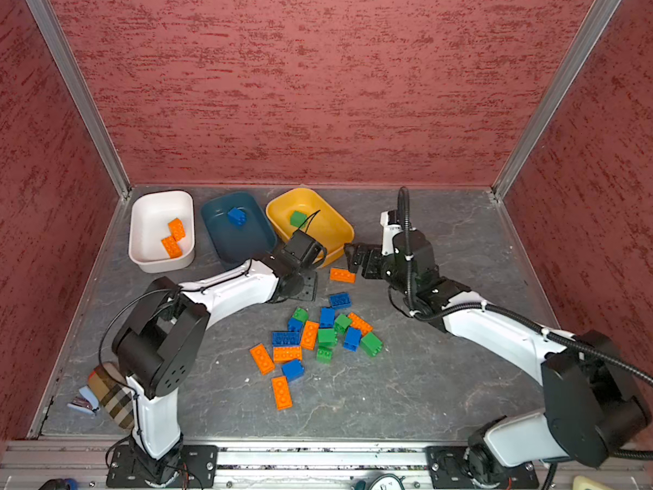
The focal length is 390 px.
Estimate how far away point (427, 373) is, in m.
0.881
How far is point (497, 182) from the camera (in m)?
1.245
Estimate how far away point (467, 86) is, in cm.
99.2
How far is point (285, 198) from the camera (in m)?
1.133
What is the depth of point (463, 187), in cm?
125.4
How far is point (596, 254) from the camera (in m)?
0.876
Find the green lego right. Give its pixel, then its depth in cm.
(370, 342), 89.9 cm
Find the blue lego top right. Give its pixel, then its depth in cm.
(337, 300), 97.5 cm
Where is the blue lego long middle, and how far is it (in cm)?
(279, 338), 91.8 cm
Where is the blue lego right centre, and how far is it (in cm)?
(351, 342), 89.6 cm
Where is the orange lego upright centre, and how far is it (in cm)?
(310, 327), 94.2 cm
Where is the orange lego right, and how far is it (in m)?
(365, 328), 0.935 m
